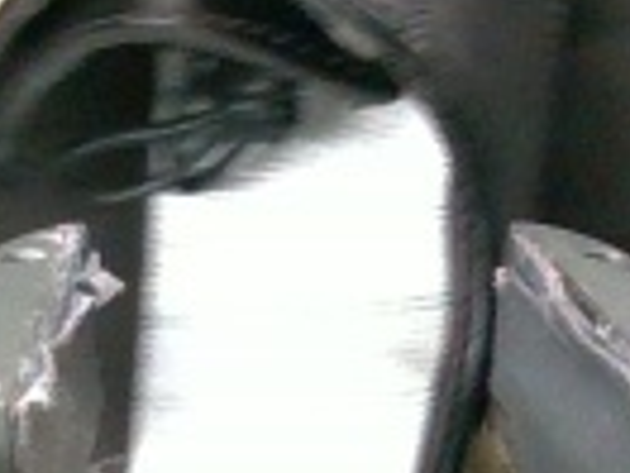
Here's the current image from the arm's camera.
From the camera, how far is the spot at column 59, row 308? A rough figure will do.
0.09 metres
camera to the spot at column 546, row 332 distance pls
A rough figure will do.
0.09 metres
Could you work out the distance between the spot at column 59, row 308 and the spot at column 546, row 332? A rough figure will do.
0.04 metres
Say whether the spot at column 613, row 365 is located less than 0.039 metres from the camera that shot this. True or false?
false
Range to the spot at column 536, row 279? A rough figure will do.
0.10 metres
